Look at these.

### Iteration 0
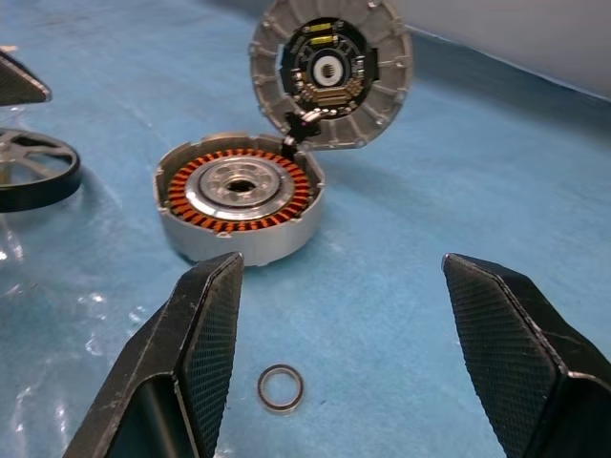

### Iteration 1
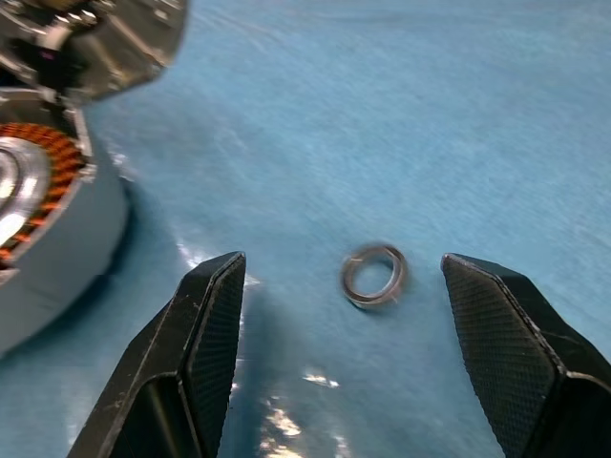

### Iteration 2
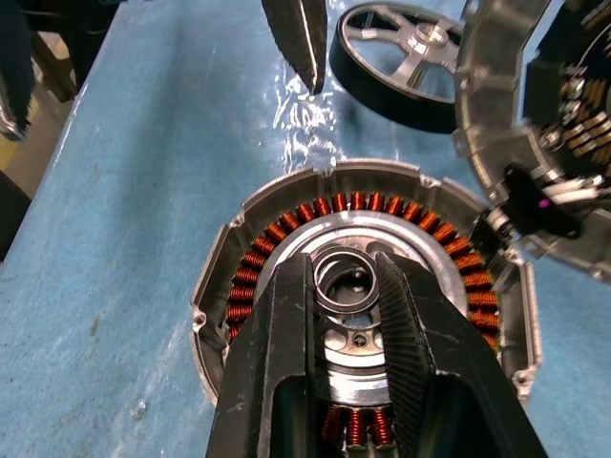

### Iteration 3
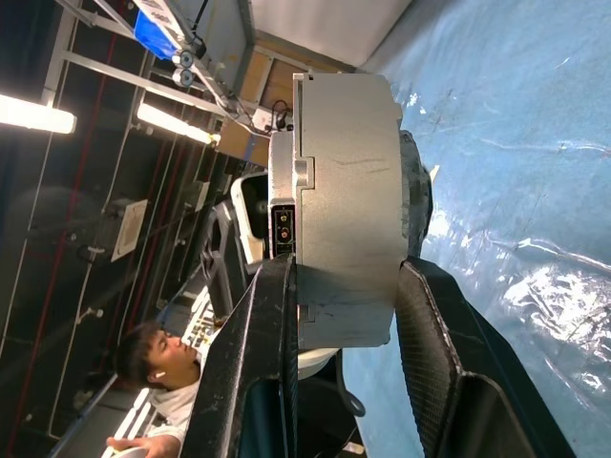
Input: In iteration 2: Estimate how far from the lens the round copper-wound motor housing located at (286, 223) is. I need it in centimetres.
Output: I'd estimate 12.5 cm.
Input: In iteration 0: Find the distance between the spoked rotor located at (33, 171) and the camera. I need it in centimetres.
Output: Depth: 22.6 cm.
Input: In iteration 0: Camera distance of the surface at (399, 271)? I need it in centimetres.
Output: About 21.0 cm.
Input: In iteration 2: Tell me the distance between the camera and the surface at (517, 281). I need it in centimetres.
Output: About 10.3 cm.
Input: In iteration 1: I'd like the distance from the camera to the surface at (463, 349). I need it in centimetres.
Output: Looks like 9.5 cm.
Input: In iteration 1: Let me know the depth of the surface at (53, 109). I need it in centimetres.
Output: Roughly 12.5 cm.
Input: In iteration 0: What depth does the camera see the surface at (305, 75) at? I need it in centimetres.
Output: The depth is 21.9 cm.
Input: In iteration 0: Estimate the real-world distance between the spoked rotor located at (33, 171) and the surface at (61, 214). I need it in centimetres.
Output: Approximately 3.2 cm.
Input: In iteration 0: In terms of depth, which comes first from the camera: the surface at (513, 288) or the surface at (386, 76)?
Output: The surface at (513, 288) is in front.
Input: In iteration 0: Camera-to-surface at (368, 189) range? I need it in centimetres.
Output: The surface at (368, 189) sits about 26.0 cm away.
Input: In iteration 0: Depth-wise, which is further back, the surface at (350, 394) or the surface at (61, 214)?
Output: The surface at (61, 214) lies farther out.
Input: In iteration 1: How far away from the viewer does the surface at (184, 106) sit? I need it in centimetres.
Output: The camera is 17.3 cm from the surface at (184, 106).
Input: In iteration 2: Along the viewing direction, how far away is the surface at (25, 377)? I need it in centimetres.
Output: About 13.1 cm.
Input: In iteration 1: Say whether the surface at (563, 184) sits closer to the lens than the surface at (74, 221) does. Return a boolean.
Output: False
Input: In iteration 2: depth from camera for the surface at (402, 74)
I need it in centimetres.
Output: The surface at (402, 74) sits about 15.7 cm away.
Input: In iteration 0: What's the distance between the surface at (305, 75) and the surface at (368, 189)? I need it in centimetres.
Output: About 8.6 cm, straight-line.
